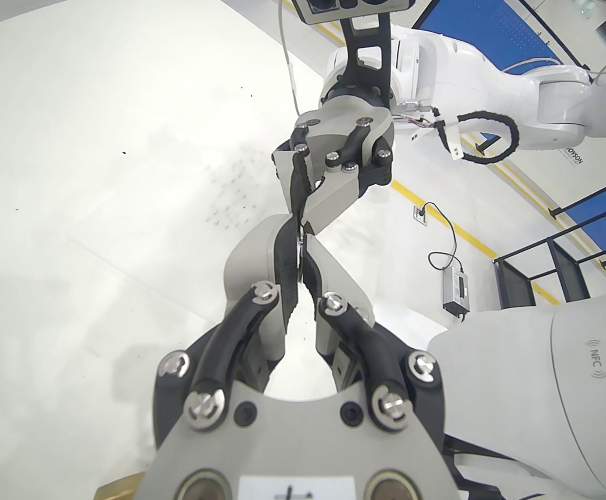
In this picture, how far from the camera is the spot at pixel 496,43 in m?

Seen from the camera, the spot at pixel 496,43 lies at a depth of 2.22 m.

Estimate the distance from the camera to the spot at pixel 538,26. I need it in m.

The distance between the lens and the spot at pixel 538,26 is 1.99 m.

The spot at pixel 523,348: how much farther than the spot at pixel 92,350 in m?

Relative to the spot at pixel 92,350, the spot at pixel 523,348 is further back by 0.08 m.

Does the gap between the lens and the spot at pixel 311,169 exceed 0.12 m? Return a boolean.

true

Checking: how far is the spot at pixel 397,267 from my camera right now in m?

The camera is separated from the spot at pixel 397,267 by 1.54 m.

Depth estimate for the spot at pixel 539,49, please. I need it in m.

The camera is separated from the spot at pixel 539,49 by 2.11 m.

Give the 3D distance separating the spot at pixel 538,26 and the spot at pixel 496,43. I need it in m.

The Euclidean distance from the spot at pixel 538,26 to the spot at pixel 496,43 measures 0.37 m.

